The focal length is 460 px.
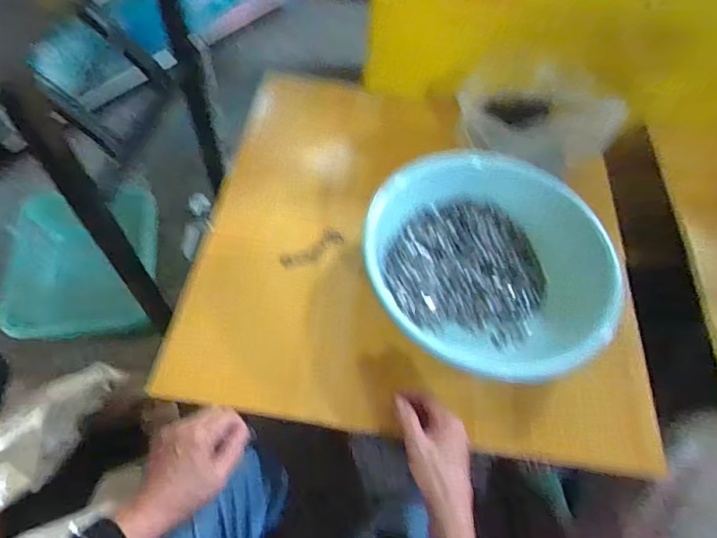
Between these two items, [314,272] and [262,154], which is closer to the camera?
[314,272]

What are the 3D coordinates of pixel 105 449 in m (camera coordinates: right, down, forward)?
(-0.433, 0.308, 0.780)

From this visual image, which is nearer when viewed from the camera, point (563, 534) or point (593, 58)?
point (563, 534)

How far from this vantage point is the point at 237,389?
21.07 inches

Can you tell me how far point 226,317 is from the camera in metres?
0.573

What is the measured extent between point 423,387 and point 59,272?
96.9 cm

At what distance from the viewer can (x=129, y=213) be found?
37.32 inches

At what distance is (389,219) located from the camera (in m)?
0.587

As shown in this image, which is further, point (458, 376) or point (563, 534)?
point (563, 534)

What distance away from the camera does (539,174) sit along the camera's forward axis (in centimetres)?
66.3

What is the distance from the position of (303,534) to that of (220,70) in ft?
5.181

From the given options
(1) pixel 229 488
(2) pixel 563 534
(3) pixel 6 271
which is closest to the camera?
(1) pixel 229 488

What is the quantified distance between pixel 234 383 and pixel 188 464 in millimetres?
115

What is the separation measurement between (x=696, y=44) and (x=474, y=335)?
2.713ft

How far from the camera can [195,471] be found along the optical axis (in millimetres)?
443

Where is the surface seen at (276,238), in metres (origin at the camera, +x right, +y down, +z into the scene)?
(-0.113, -0.042, 0.628)

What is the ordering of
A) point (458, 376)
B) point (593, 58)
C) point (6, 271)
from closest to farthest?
1. point (458, 376)
2. point (6, 271)
3. point (593, 58)

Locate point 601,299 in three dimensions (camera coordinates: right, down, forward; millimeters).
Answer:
(292, 36, 547)

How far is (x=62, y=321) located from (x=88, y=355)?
0.358ft

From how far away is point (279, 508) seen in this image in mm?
570

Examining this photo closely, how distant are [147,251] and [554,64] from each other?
911mm

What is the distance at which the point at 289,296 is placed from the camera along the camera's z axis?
59.0 centimetres

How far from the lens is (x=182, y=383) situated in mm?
535
